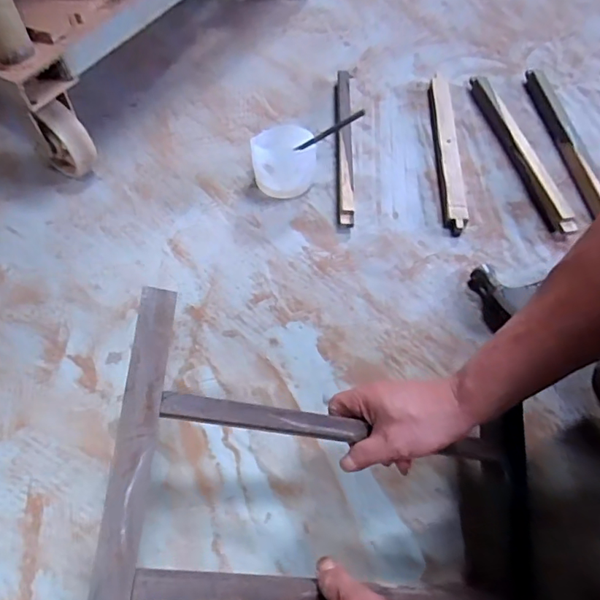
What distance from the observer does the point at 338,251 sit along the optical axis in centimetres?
73.4

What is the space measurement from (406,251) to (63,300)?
497mm

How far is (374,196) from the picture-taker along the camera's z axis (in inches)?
31.13

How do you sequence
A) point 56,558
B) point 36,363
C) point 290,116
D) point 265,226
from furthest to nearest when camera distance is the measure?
point 290,116, point 265,226, point 36,363, point 56,558

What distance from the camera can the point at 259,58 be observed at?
995 millimetres

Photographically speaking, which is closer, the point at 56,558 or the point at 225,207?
the point at 56,558

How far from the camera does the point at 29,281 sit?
0.70 metres

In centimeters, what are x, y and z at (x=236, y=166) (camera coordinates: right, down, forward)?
(-10.6, -21.9, 81.4)

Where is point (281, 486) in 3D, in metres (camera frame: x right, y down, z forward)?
(-0.022, 0.214, 0.554)

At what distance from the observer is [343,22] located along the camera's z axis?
1040mm

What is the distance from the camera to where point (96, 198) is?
779 millimetres

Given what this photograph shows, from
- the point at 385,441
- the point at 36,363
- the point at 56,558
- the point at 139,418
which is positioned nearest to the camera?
the point at 139,418

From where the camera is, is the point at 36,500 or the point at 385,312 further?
the point at 385,312

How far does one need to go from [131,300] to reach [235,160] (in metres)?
0.30

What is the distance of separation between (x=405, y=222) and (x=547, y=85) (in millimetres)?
438

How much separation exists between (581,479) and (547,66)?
30.23 inches

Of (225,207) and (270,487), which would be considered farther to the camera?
(225,207)

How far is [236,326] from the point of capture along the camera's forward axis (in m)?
0.66

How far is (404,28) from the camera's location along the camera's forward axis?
1.03 m

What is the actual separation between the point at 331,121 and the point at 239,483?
64.3 cm

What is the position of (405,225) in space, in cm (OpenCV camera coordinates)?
(15.7, -11.0, 76.0)

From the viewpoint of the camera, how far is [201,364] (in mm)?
627

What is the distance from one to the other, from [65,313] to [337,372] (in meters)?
0.38
